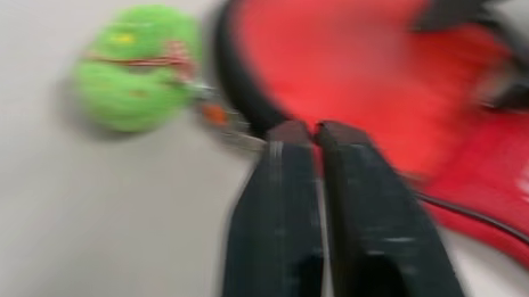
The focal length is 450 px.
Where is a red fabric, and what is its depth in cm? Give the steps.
Location: (328, 47)
Opposite edges: (241, 0), (478, 115)
Apparent size = √((478 − 241)² + (115 − 0)²) = 263 px
Real size ≈ 14.3 cm
Depth = focal length × real size ÷ apparent size = 450 × 14.3 ÷ 263 = 24.5 cm
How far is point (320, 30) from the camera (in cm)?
25.7
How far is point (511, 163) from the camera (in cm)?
20.1
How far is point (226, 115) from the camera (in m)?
0.214
